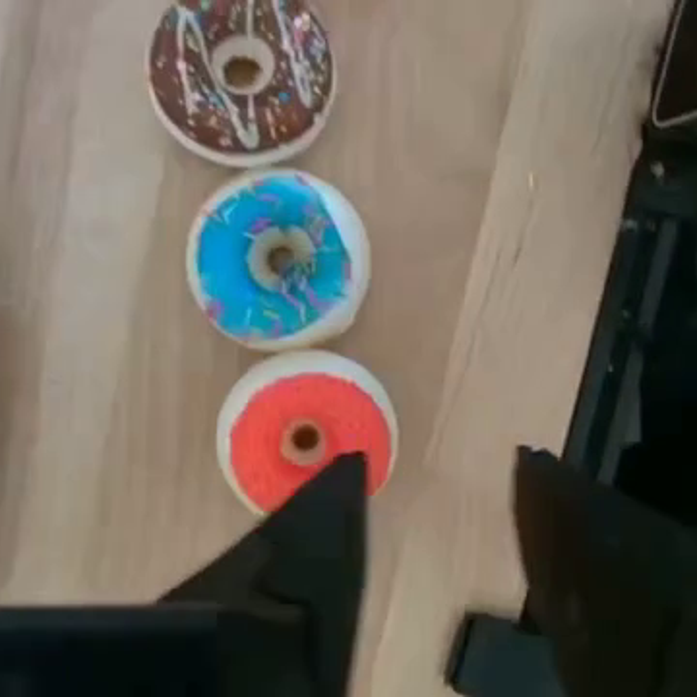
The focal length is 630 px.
Is the small blue sprinkled donut located at 279,264 narrower than 9.6 cm or not? Answer yes or no. Yes
The tiny brown donut located at 241,59 is the goal: which vertical direction on screen gets the small blue sprinkled donut located at 279,264 there? Up
